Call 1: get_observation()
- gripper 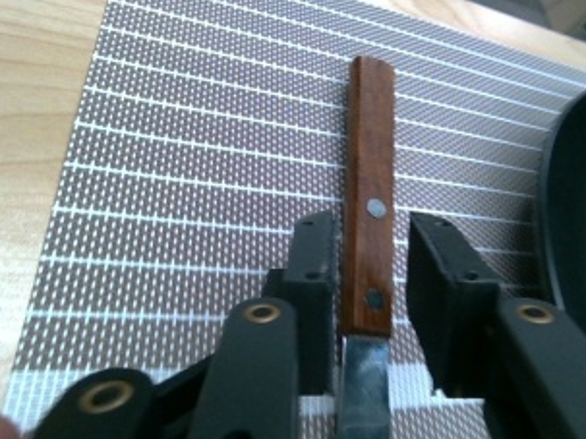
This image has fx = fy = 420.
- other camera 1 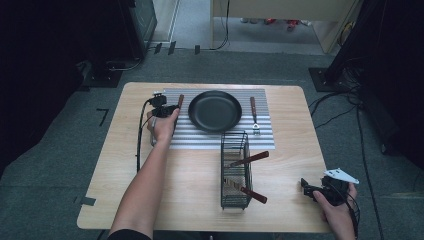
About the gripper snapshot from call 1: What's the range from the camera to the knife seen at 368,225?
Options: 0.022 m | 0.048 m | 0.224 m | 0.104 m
0.104 m
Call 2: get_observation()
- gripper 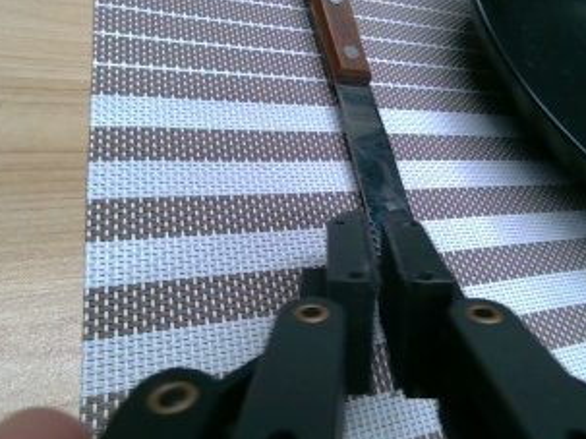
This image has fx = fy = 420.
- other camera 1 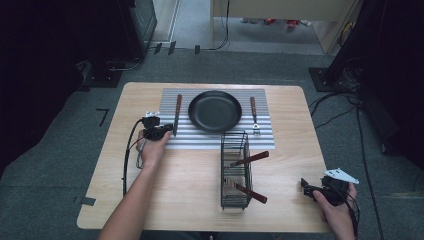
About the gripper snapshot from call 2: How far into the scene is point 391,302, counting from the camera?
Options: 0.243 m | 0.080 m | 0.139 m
0.080 m
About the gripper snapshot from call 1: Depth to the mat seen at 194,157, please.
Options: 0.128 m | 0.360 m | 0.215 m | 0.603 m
0.128 m
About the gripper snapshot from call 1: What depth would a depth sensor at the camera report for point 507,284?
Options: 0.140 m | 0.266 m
0.140 m
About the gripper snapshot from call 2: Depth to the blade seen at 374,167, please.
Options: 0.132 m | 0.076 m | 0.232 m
0.132 m
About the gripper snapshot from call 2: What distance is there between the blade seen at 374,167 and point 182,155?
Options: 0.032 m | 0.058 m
0.058 m
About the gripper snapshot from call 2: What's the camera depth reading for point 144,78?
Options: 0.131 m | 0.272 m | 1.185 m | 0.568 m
0.131 m
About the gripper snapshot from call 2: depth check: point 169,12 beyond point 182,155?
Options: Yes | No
Yes
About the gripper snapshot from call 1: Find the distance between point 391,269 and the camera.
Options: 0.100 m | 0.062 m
0.100 m
